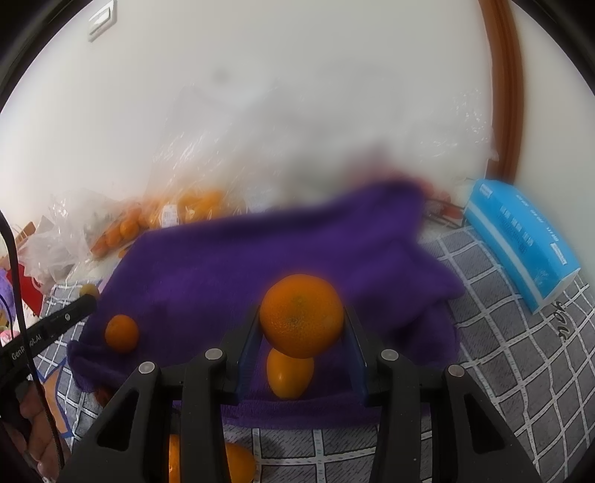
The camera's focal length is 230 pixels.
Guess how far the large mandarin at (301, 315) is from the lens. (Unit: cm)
around 9.5 cm
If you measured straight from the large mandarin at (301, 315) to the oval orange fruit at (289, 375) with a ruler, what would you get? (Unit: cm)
around 5.8 cm
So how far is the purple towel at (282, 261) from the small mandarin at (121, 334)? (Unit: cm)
around 18.4 cm
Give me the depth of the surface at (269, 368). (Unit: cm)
around 13.2 cm
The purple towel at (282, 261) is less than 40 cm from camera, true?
yes
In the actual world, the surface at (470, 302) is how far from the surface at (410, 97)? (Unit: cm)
around 34.2 cm
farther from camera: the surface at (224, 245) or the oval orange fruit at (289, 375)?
the surface at (224, 245)
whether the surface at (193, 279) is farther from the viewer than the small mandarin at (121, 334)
yes
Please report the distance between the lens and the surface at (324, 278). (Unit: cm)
around 21.3 cm
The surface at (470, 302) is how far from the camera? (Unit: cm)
around 16.5 cm
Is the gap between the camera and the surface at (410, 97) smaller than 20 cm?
no
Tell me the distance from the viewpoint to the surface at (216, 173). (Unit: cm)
around 31.2 cm
